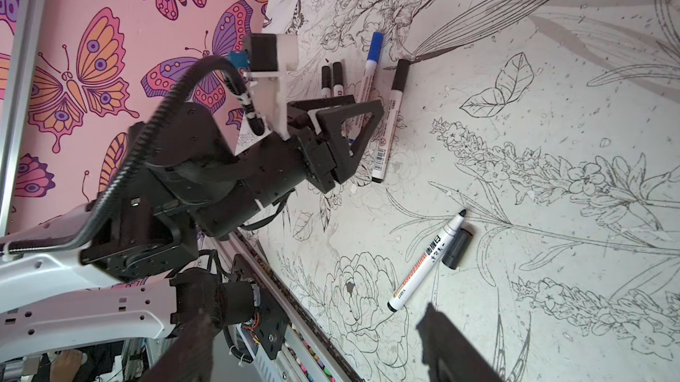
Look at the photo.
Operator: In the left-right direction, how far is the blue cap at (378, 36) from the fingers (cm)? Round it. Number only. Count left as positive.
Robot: -8
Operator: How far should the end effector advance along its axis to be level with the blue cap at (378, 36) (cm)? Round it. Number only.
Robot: 35
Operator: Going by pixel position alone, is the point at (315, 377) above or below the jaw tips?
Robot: Below
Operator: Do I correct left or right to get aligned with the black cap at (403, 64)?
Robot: right
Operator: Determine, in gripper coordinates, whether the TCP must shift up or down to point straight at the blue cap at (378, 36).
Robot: up
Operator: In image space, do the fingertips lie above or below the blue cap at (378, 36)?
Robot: Below
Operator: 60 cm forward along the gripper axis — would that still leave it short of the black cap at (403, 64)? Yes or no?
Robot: No
